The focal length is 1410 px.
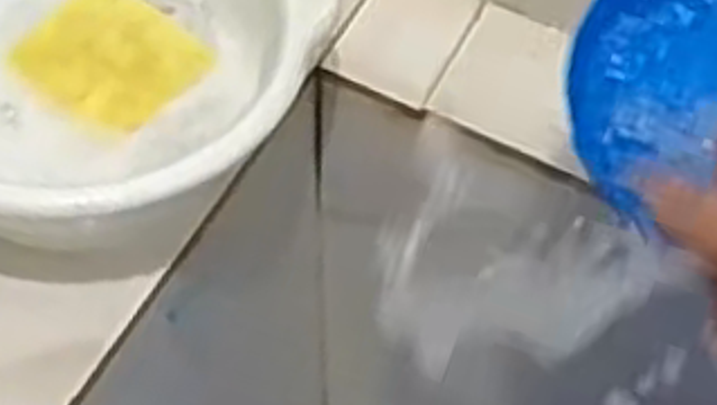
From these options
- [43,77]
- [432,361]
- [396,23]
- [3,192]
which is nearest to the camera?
[432,361]

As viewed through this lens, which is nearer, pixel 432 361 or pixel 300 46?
pixel 432 361

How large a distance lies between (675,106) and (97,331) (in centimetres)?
26.4

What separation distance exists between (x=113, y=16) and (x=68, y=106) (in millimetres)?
54

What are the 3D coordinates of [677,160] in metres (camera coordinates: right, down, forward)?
(0.115, -0.015, 0.511)

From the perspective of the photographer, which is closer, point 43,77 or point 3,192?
point 3,192

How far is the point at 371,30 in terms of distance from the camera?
0.73 m

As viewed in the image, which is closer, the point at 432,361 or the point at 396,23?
the point at 432,361

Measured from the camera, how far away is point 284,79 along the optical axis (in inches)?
23.73

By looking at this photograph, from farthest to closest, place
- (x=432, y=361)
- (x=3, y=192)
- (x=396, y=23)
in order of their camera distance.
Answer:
(x=396, y=23) > (x=3, y=192) > (x=432, y=361)

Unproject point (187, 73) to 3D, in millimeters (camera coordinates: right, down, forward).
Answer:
(-80, -61, 660)

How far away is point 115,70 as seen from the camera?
0.66 metres

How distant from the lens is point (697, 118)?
531 millimetres

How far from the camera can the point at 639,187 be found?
0.51 metres

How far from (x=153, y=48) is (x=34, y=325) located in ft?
0.47

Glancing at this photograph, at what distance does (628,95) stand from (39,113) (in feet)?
0.88

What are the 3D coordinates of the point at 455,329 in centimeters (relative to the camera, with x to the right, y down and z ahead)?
(3.5, 4.6, 51.3)

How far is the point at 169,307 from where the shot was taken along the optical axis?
2.149 ft

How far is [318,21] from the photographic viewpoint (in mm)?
619

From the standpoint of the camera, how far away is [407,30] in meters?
0.72

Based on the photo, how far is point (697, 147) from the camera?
51.3 cm

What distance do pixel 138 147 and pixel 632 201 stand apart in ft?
0.79

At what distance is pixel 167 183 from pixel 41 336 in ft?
0.32
